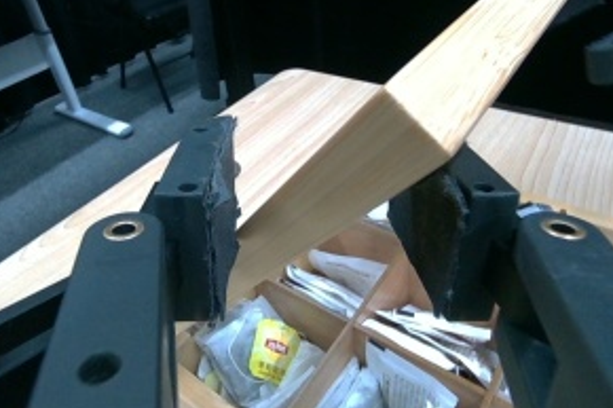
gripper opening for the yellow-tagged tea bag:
2.3 centimetres
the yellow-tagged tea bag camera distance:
25.5 centimetres
